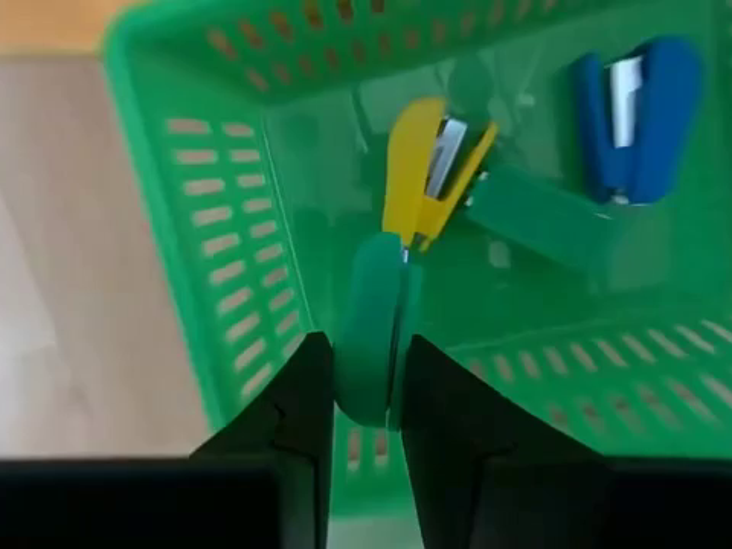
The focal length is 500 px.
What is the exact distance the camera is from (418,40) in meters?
0.126

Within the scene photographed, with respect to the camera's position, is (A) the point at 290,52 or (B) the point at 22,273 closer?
(A) the point at 290,52

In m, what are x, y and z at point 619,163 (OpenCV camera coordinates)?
(0.062, -0.027, 0.126)

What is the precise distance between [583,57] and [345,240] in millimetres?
78

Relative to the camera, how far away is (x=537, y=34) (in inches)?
5.24

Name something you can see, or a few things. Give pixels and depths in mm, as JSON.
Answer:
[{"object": "green stapler", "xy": [368, 305], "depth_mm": 97}]

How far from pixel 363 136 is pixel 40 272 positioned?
0.122 m

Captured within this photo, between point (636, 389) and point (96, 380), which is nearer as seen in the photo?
point (636, 389)

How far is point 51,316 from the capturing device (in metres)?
0.167

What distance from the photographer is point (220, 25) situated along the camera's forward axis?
96 millimetres

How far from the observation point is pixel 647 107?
123mm

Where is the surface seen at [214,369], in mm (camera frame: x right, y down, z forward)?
(-34, 21, 108)

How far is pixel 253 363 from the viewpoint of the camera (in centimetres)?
12.3

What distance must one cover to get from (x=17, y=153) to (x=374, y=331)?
0.144 m

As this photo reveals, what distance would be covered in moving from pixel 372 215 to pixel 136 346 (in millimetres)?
95

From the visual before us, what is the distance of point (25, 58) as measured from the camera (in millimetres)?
150

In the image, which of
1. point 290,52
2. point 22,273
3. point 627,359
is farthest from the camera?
point 22,273

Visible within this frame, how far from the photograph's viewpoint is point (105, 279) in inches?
6.42
